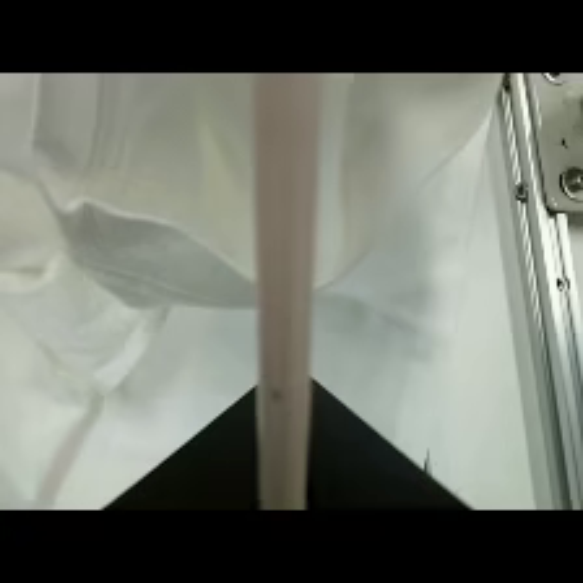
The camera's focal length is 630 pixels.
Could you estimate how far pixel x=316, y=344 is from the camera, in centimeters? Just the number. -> 28.5
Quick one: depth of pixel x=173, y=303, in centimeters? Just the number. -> 26.3
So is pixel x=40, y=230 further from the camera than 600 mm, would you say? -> nope
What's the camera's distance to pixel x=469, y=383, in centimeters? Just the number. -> 31.0
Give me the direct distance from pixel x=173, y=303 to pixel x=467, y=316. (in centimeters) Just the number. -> 15.0
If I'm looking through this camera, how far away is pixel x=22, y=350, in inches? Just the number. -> 9.5
